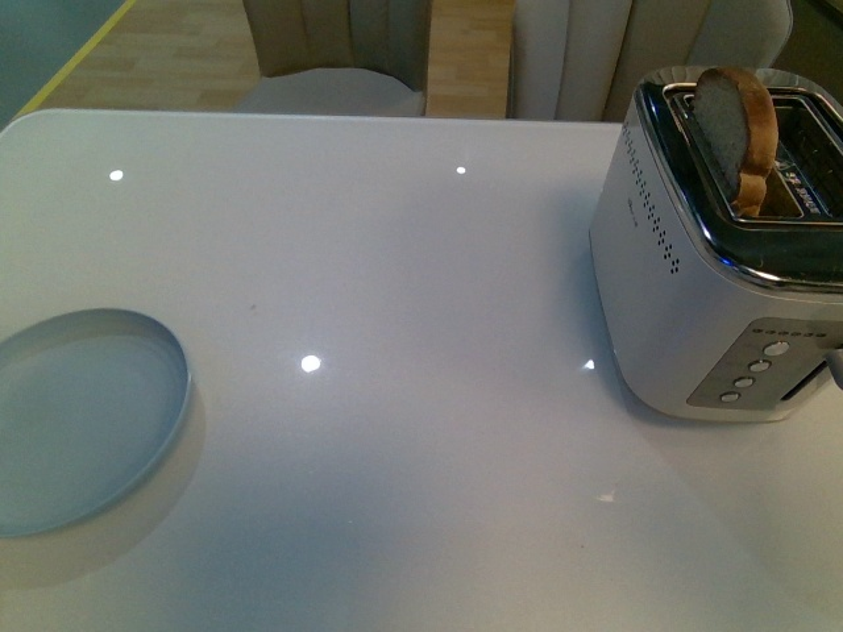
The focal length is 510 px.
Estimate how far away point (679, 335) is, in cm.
37.9
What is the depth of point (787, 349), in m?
0.318
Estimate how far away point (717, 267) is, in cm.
30.7
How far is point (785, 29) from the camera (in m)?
0.915
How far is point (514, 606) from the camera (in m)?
0.365
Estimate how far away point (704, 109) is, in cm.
37.1
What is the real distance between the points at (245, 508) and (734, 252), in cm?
39.0
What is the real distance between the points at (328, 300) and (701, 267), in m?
0.342
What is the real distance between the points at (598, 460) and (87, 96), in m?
2.444
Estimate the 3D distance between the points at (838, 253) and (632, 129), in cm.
18.6
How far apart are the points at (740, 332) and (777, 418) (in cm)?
13.6
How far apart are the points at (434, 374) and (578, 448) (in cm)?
14.3
